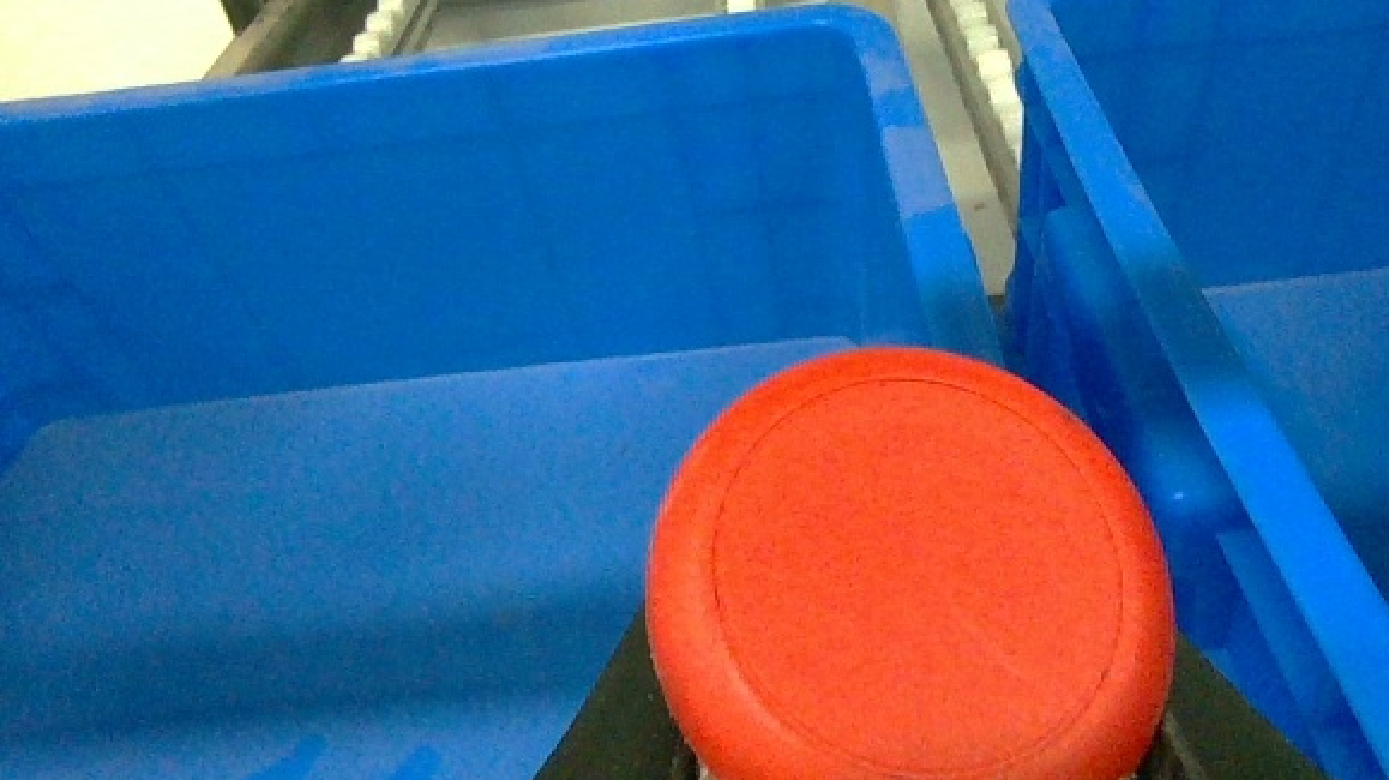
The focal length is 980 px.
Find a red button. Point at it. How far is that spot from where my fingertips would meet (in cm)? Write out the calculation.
Where the fingertips would meet: pixel (876, 540), depth ~ 10.0 cm
Red button: pixel (912, 596), depth ~ 6.3 cm
Ahead = object depth - fingertip depth = 6.3 - 10.0 = -3.7 cm
Right of the fingertips ~ -0.1 cm
Down from the fingertips ~ -0.5 cm
Total distance = sqrt(ahead**2 + right**2 + down**2) = sqrt((-3.7)**2 + (-0.1)**2 + (-0.5)**2) = 3.7 cm
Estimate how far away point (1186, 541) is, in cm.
20.7
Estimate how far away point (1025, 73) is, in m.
0.32
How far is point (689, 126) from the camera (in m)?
0.36
